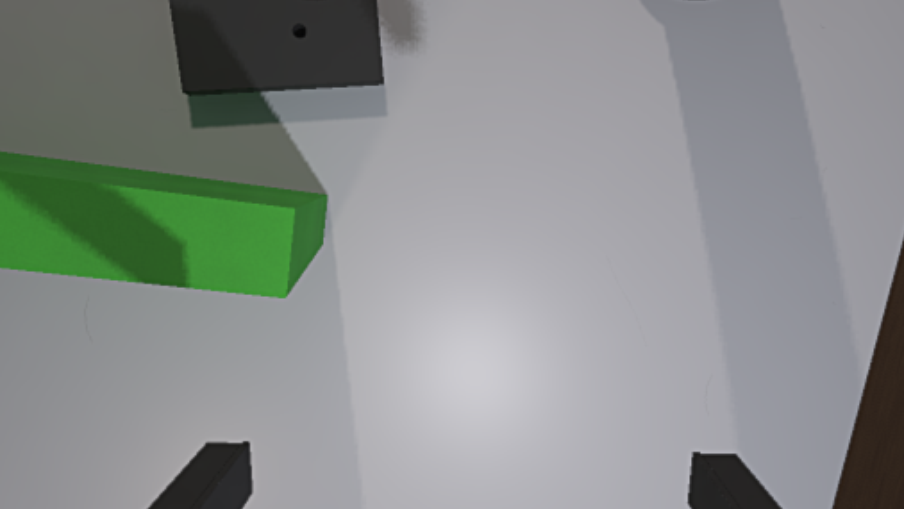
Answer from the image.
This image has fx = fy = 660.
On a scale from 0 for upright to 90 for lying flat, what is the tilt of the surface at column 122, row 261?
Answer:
approximately 90°
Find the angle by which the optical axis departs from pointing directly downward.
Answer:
approximately 10°
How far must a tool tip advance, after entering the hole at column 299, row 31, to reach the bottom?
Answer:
approximately 0.010 m
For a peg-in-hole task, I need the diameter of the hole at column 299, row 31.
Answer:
approximately 0.007 m
